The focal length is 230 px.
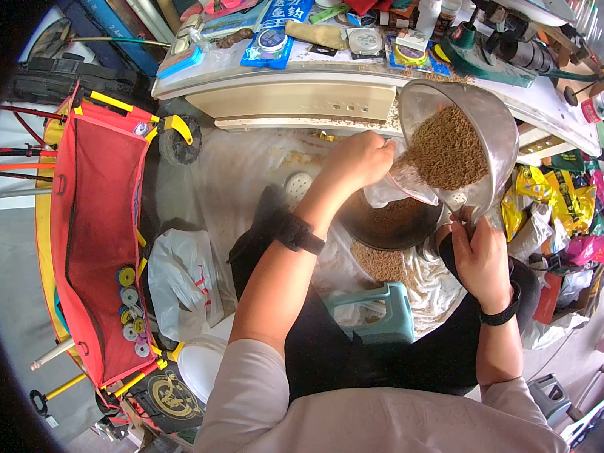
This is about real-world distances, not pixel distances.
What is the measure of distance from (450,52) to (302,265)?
0.458m

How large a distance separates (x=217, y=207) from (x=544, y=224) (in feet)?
4.229

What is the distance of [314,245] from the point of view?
0.268m

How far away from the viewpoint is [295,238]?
25.8cm

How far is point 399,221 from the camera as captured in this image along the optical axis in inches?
28.54

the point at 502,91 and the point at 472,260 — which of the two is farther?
the point at 502,91

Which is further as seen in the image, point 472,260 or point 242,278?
point 242,278

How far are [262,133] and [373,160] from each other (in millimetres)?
673

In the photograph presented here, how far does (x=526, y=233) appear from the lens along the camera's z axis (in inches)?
21.61

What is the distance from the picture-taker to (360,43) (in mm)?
319

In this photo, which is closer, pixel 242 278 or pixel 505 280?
pixel 505 280

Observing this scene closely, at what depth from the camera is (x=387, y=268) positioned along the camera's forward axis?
0.756 meters

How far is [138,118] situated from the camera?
56.9cm

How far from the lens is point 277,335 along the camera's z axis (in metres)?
0.271

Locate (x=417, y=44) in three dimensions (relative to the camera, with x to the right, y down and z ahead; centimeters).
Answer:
(19.9, -34.0, 28.6)

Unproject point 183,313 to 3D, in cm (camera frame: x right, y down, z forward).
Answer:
(-47.6, 33.9, 78.1)

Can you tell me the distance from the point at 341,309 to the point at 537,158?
3.182 ft

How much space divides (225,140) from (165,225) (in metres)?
0.492

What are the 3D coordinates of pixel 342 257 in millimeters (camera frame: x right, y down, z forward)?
(140, 107, 790)

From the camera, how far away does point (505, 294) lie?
0.629 feet

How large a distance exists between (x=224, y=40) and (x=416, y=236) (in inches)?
31.60
